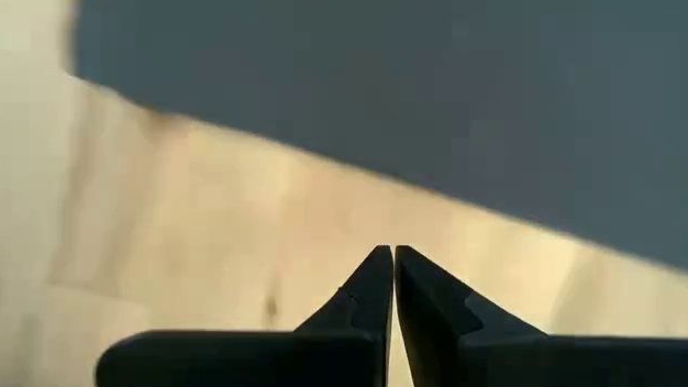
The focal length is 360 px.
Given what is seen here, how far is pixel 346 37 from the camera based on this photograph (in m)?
0.156

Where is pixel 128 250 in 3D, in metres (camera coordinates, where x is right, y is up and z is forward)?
(-0.097, -0.025, 0.159)

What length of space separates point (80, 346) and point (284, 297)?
0.316ft

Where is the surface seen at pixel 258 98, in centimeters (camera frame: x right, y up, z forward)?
(-3.7, 4.1, 15.5)

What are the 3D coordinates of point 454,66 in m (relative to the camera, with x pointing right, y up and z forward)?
(0.050, 0.058, 0.161)

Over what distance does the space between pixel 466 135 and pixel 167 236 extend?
0.144 meters

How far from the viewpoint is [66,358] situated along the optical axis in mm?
164

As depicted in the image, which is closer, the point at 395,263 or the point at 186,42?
the point at 395,263

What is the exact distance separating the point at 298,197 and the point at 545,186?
120 mm

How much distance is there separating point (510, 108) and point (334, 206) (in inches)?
3.72

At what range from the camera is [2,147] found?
152 mm

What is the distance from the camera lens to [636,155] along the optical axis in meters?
0.174

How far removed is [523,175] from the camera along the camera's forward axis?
0.170 m

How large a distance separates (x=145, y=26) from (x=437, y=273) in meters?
0.151

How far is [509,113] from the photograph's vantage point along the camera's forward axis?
166 millimetres

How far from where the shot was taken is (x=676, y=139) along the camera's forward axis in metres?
0.174

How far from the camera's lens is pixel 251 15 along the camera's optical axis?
0.151 meters

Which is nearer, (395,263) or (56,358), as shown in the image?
(395,263)

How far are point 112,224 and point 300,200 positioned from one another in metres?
0.084

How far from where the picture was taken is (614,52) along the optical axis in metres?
0.167

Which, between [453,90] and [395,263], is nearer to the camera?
[395,263]
